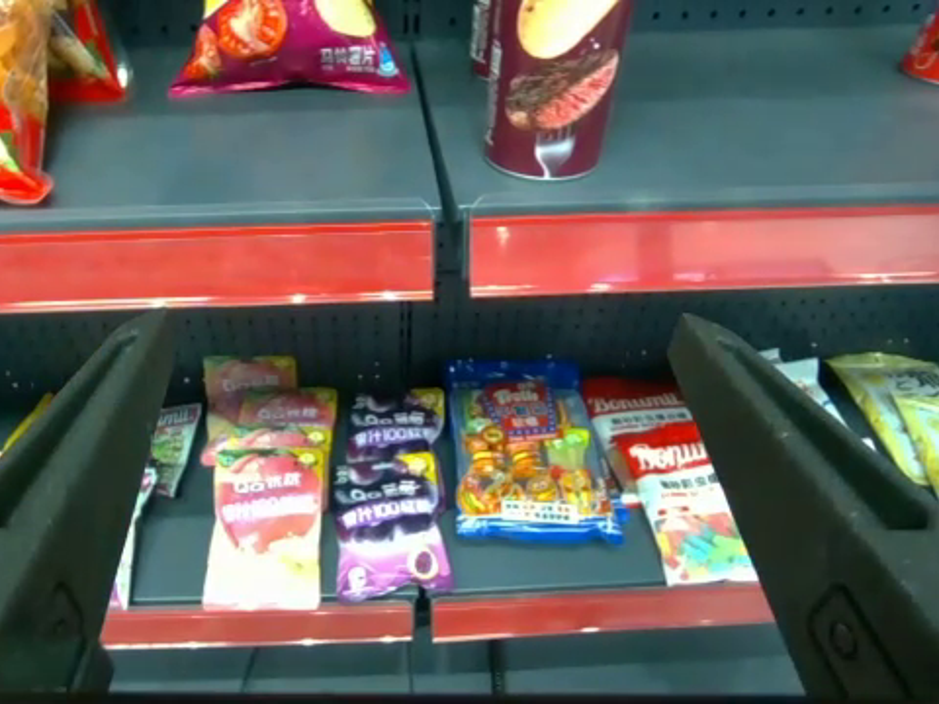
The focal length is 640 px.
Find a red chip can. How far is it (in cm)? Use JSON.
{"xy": [560, 38], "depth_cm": 30.5}
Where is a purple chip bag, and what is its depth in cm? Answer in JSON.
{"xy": [272, 42], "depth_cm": 43.2}
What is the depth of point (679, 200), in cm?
32.6
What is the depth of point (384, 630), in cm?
61.4
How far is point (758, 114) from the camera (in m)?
0.414
